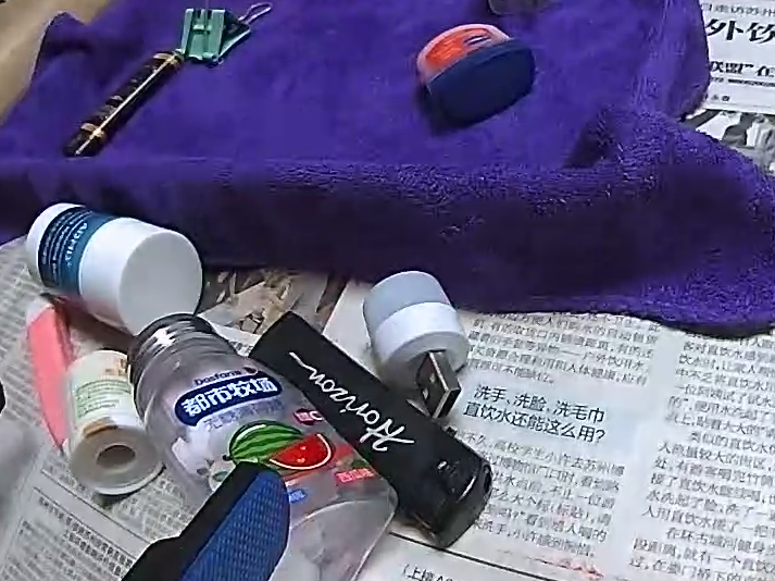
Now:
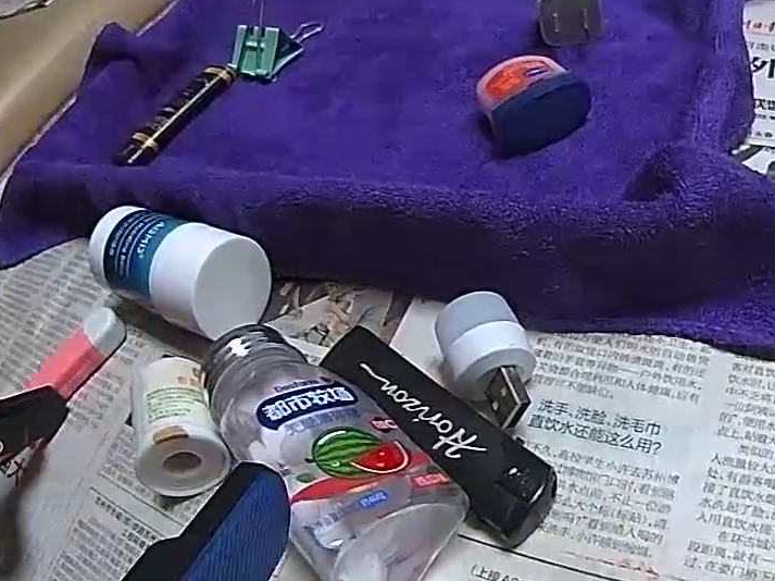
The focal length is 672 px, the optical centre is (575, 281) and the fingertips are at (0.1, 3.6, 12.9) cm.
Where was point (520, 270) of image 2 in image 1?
[448, 247]
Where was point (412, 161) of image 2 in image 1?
[354, 139]
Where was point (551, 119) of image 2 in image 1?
[492, 88]
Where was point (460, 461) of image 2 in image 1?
[387, 455]
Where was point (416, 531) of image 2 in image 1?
[344, 529]
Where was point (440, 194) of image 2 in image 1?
[367, 169]
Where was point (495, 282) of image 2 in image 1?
[425, 261]
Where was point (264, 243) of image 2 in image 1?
[192, 233]
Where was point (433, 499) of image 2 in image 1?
[358, 496]
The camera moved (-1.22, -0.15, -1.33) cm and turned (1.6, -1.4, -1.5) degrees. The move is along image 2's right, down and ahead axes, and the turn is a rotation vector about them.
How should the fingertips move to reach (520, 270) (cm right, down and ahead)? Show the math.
Match in image 1: (448, 247)
Lens distortion: small
Corrected for the turn = (448, 247) rotated by (-1.6, 1.4, 1.5) degrees = (466, 263)
Disparity in x = 466 - 520 = -54 px
Pixels from centre = 466 - 575 = -109 px
Depth = (focal length * move right - pixels from centre * move ahead) / disparity = (672 * (-1.22) - (-109) * (-1.33)) / (-54) = (-819.84 - 144.97) / (-54) = -964.81 / (-54) = 17.9 cm
Right of the camera = (x - centre x) * depth / focal length = (520 - 575) * 17.9 / 672 = -1.5 cm
Down from the camera = (y - centre y) * depth / focal length = (270 - 281) * 17.9 / 672 = -0.3 cm
From the fingertips = (right, down, depth) - fingertips = (-1.5, -0.3, 17.9) - (0.1, 3.6, 12.9) = (-1.6, -3.9, 5.0) cm
Would the fingertips close on that exact spot? no
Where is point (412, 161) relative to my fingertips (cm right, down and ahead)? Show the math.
Match in image 1: (354, 139)
Lens distortion: too large to triangulate
Depth by eye ≈ 24.5 cm
Right of the camera ≈ -6.1 cm
Down from the camera ≈ -4.5 cm
From the fingertips = (right, down, depth) - fingertips = (-6.1, -4.5, 24.5) - (0.1, 3.6, 12.9) = (-6.2, -8.1, 11.6) cm
Would the fingertips close on that exact spot? no
